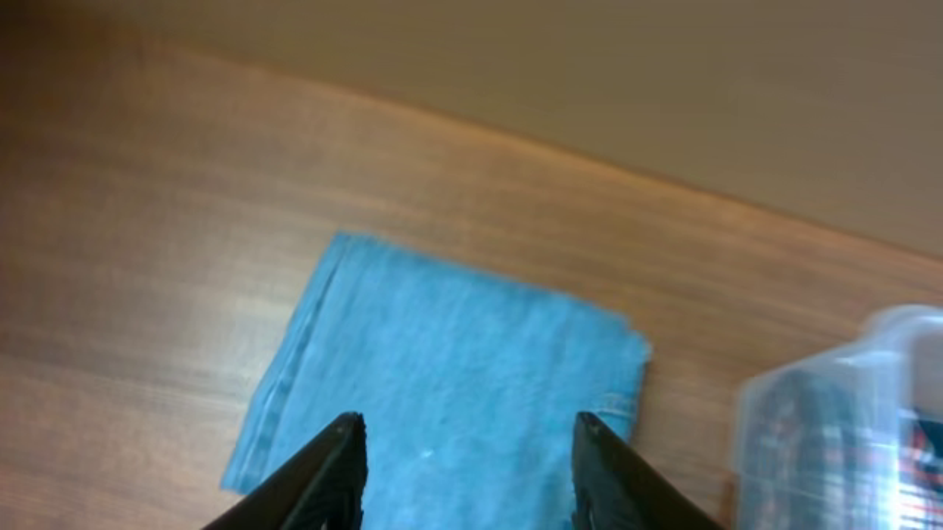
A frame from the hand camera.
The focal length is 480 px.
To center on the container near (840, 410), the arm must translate right.
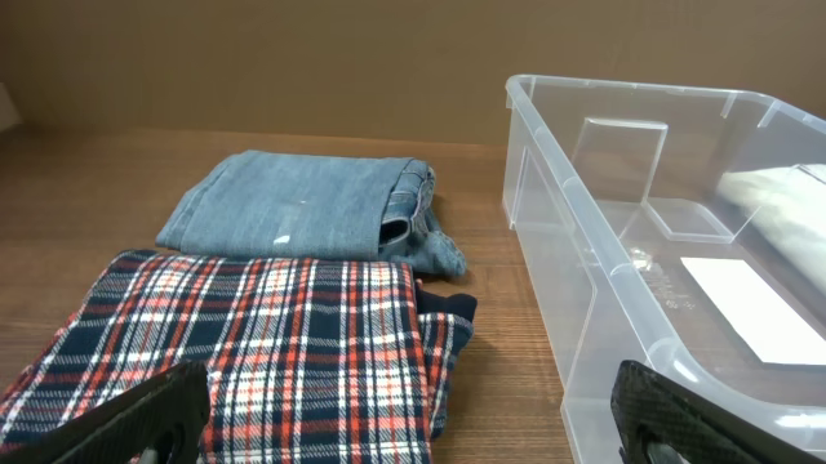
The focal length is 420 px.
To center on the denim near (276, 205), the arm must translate left.
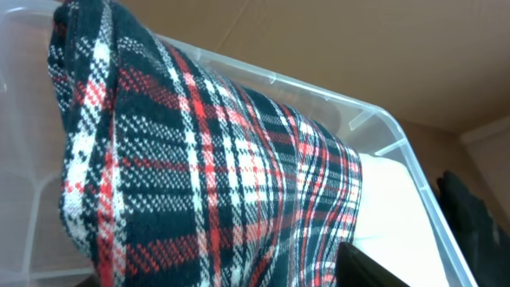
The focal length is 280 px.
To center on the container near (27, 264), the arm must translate left.
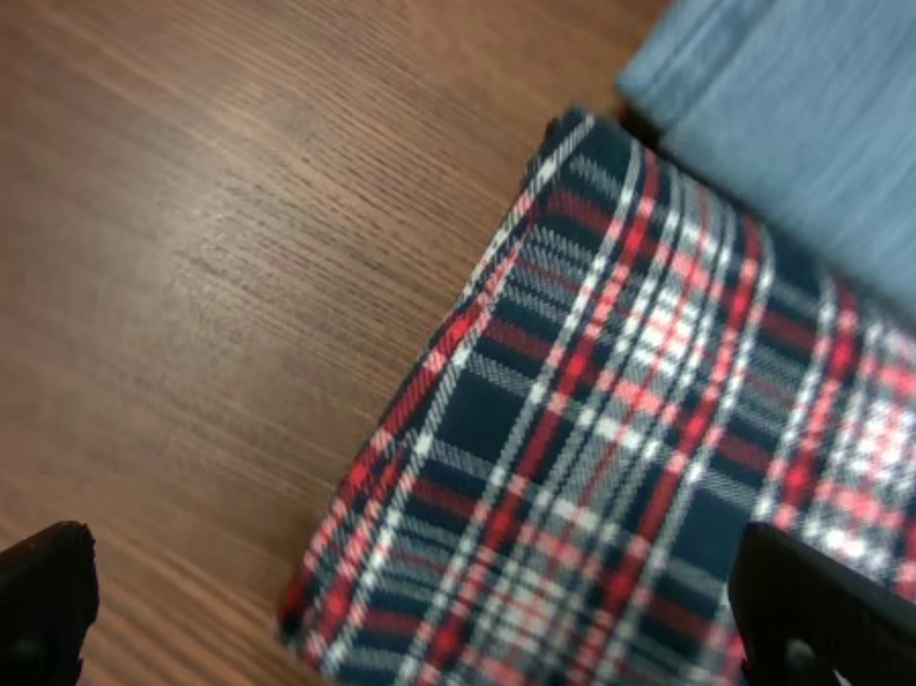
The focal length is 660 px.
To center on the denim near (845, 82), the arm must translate right.
